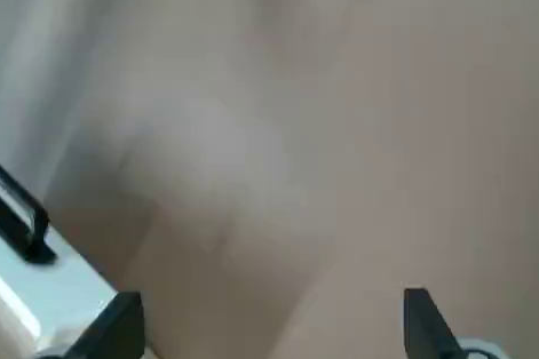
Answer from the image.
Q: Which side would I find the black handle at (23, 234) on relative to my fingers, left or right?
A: left
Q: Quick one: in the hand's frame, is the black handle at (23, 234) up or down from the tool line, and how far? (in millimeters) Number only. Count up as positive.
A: -59
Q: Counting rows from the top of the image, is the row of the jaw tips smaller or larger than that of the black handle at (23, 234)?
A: larger
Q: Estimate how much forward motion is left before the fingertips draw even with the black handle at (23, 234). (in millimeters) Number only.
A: 225
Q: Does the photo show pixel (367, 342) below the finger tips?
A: yes
